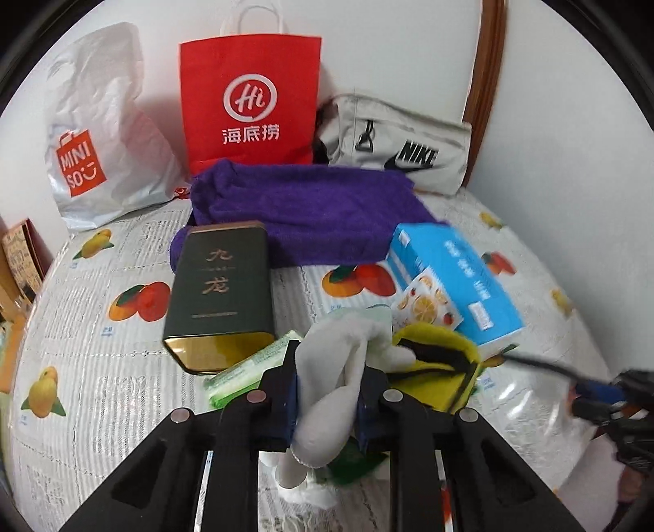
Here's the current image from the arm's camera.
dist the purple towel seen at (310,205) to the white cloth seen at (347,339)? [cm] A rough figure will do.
30 centimeters
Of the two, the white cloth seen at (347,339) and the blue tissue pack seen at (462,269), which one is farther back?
the blue tissue pack
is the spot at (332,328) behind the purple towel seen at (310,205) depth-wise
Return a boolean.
false
